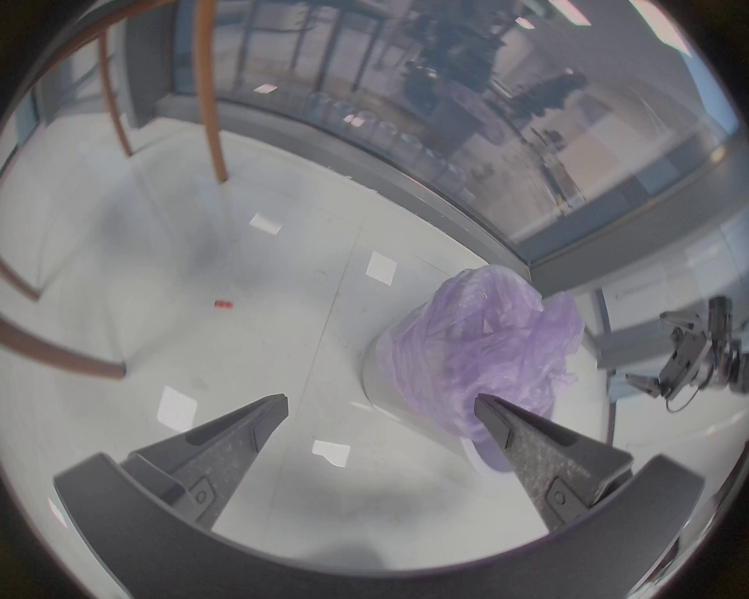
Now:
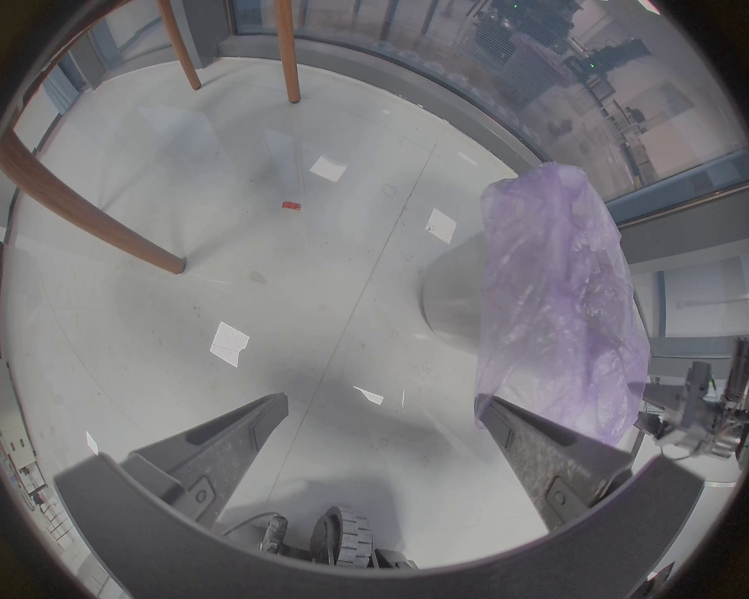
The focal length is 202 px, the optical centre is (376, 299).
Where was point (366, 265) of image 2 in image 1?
[305, 358]
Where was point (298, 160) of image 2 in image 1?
[229, 249]
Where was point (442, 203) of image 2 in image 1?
[374, 281]
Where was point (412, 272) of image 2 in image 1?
[350, 356]
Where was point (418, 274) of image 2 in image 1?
[357, 357]
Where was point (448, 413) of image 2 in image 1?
[408, 475]
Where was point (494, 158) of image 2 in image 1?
[422, 222]
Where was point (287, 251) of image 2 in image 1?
[225, 353]
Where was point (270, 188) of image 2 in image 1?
[202, 282]
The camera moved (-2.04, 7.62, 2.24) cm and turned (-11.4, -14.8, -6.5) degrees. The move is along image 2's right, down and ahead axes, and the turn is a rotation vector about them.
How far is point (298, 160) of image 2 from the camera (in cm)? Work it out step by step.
Same point in image 1: (229, 249)
Lens distortion: too large to triangulate
Depth ≈ 30.7 cm
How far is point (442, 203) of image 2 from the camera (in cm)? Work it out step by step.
Same point in image 1: (374, 281)
Lens distortion: too large to triangulate
Depth ≈ 36.6 cm
